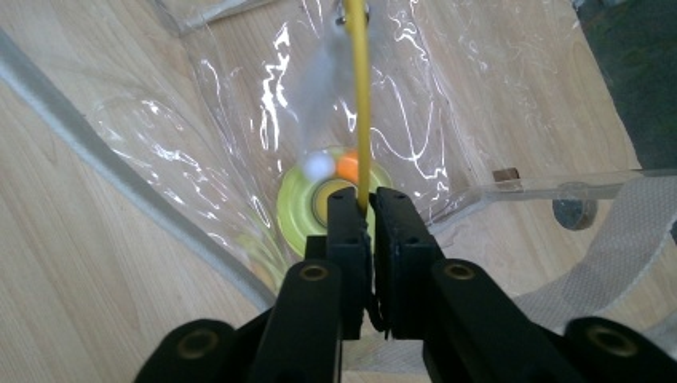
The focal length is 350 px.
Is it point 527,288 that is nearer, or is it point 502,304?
point 502,304

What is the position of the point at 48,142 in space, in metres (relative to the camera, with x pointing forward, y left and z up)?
(0.261, 0.219, 0.037)

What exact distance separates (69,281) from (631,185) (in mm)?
361

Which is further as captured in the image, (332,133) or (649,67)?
(649,67)

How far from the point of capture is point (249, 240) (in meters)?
0.283

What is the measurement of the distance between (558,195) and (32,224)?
37.8 cm

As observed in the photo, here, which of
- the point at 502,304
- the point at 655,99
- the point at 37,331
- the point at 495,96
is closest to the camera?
the point at 502,304

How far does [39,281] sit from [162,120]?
0.151 meters

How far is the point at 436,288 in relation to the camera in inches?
2.65

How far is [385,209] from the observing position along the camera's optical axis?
3.75 inches

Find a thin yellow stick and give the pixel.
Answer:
(360, 96)

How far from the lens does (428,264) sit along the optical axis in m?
0.077

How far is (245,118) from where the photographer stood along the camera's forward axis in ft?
0.932

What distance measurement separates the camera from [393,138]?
0.304 m

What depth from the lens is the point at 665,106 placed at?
1.079 m

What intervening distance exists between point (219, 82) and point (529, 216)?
30.1 centimetres

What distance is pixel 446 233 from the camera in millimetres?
311

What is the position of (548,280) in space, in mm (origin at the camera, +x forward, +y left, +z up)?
(327, -200, -84)
